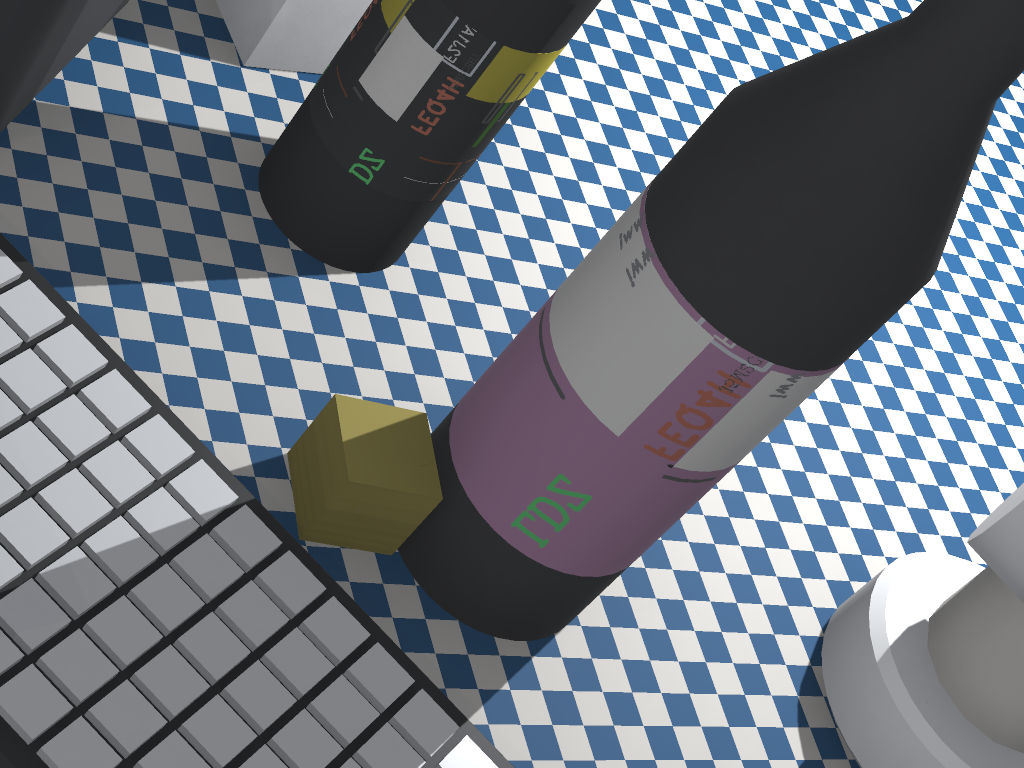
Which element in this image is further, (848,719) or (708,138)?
(848,719)

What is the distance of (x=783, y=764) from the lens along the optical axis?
0.71 metres

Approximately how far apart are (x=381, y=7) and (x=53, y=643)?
24.1 centimetres

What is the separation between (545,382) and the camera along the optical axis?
0.62m

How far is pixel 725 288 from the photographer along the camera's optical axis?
22.43 inches

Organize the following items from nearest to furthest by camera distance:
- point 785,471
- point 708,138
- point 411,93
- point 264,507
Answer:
point 708,138 < point 264,507 < point 411,93 < point 785,471

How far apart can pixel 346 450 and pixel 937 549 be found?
11.54 inches

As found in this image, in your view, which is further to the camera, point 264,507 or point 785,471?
point 785,471

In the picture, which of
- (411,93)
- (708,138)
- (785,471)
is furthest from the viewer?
(785,471)

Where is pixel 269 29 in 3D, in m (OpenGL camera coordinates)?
(-0.088, 0.129, -0.769)

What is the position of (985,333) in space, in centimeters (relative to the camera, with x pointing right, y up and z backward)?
(21.3, 2.3, -95.1)

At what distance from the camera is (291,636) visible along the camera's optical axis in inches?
24.00

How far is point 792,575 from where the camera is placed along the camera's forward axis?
77.6 cm

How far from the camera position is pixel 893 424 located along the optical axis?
0.87 meters

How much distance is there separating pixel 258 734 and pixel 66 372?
12.4 centimetres

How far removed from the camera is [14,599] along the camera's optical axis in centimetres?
56.6

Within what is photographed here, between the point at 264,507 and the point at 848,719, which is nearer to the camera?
the point at 264,507

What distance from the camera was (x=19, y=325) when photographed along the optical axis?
0.62 metres

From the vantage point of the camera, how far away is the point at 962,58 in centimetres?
53.4

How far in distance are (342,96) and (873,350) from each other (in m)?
0.29

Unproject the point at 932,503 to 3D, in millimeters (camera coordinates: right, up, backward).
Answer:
(169, -48, -850)

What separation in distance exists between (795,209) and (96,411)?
0.22m

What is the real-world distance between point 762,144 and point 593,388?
9.1 centimetres
